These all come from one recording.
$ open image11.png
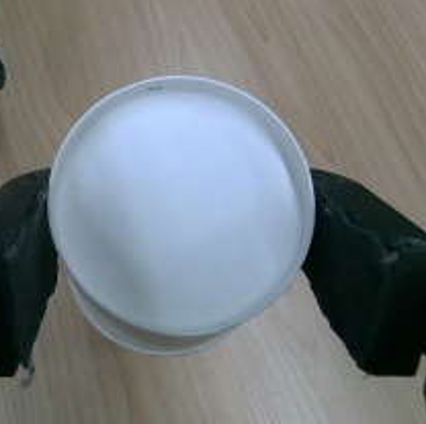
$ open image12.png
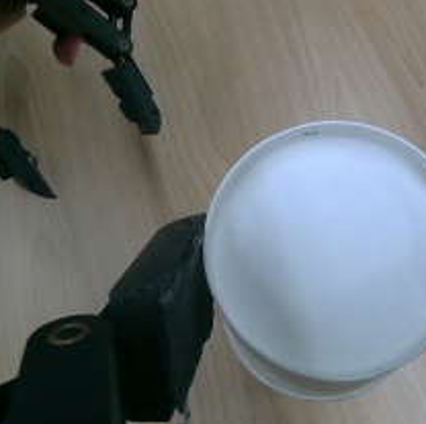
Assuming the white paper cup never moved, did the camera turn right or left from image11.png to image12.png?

left

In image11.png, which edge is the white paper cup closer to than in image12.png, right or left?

left

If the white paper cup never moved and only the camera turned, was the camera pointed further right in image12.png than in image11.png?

no

